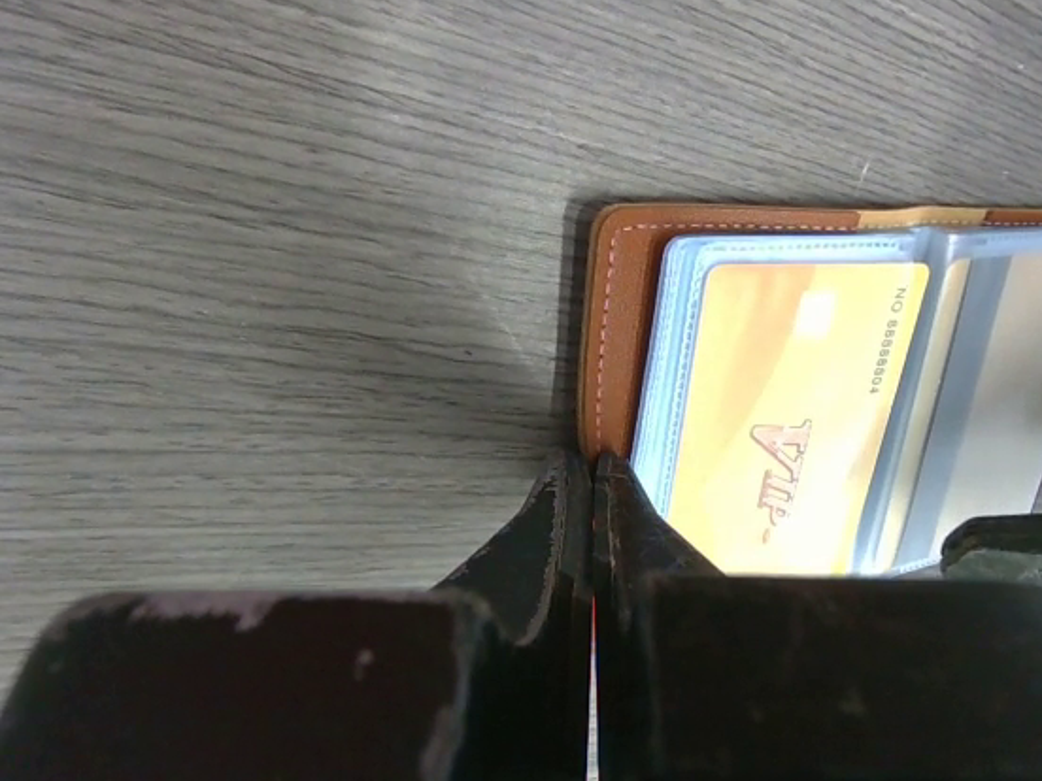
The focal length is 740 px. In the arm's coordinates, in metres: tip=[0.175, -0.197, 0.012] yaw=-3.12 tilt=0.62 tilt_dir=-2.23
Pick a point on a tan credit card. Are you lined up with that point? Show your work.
Tan credit card: pixel (803, 344)
Spot straight below the gripper: (580, 462)
Error right in the picture ~ 0.047 m
Error up in the picture ~ 0.023 m
Picture right, in the arm's axes = (cos(yaw), sin(yaw)) = (cos(-3.12), sin(-3.12)) = (-1.000, -0.022)
Picture up, in the arm's axes = (-sin(yaw), cos(yaw)) = (0.022, -1.000)
Move = error right * picture right + error up * picture up = 0.047 * (-1.000, -0.022) + 0.023 * (0.022, -1.000) = (-0.046, -0.024) m
Target = tip + move = (0.175, -0.197) + (-0.046, -0.024) = (0.129, -0.221) m
Distance to move = sqrt((-0.046)**2 + (-0.024)**2) = 0.052 m
Lined up (within 0.02 m)? 0.052 >= 0.02, so no
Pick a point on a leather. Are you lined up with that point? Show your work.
Leather: pixel (631, 234)
Spot straight below the gripper: (580, 462)
Error right in the picture ~ 0.008 m
Error up in the picture ~ 0.048 m
Picture right, in the arm's axes = (cos(yaw), sin(yaw)) = (cos(-3.12), sin(-3.12)) = (-1.000, -0.022)
Picture up, in the arm's axes = (-sin(yaw), cos(yaw)) = (0.022, -1.000)
Move = error right * picture right + error up * picture up = 0.008 * (-1.000, -0.022) + 0.048 * (0.022, -1.000) = (-0.007, -0.048) m
Target = tip + move = (0.175, -0.197) + (-0.007, -0.048) = (0.168, -0.245) m
Distance to move = sqrt((-0.007)**2 + (-0.048)**2) = 0.049 m
Lined up (within 0.02 m)? 0.049 >= 0.02, so no
